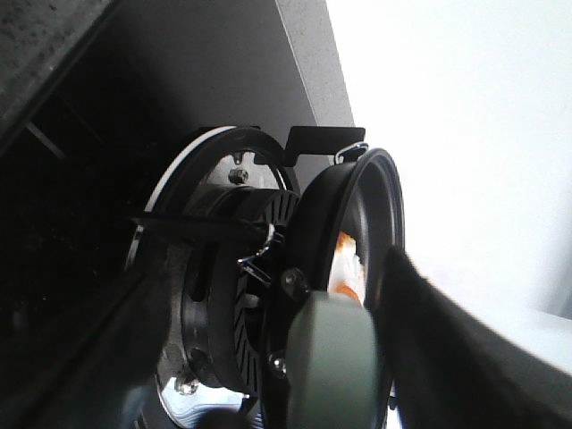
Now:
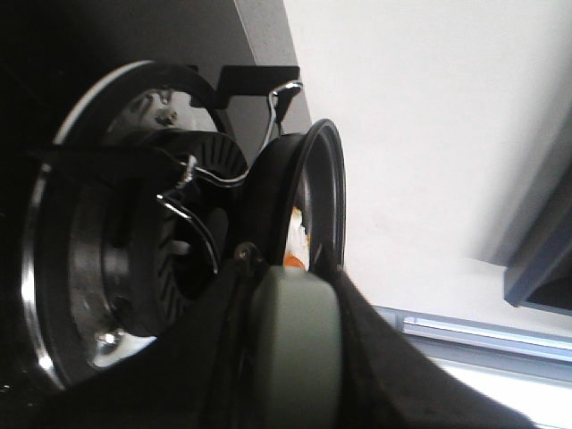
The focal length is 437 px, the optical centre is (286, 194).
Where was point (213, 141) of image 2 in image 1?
[281, 199]
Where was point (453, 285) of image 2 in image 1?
[518, 337]
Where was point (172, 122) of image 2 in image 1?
[243, 181]
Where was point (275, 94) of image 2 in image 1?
[342, 153]
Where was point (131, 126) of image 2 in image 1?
[207, 185]
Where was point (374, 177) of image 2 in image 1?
[430, 223]
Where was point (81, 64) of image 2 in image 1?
[170, 134]
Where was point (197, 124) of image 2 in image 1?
[264, 181]
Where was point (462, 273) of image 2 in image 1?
[528, 325]
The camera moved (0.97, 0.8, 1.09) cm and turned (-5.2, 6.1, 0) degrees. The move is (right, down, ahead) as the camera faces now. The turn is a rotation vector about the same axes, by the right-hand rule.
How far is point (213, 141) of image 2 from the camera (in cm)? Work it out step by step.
Match in image 1: (281, 199)
Lens distortion: small
With the camera's turn undone = (281, 199) rotated by (5.2, -6.1, 0) degrees = (234, 159)
Parallax in x = 234 - 213 = 21 px
Pixels from centre = 234 - 286 = -52 px
Depth = (focal length * move right - pixels from centre * move ahead) / parallax = (437 * 0.97 - (-52) * 1.09) / 21 = (423.89 - (-56.68)) / 21 = 480.57 / 21 = 22.9 cm
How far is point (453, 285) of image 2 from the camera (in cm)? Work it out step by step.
Match in image 1: (518, 337)
Lens distortion: small
With the camera's turn undone = (518, 337) rotated by (5.2, -6.1, 0) degrees = (457, 289)
Parallax in x = 457 - 453 = 4 px, too small to triangulate
Estimated depth: about 94.7 cm
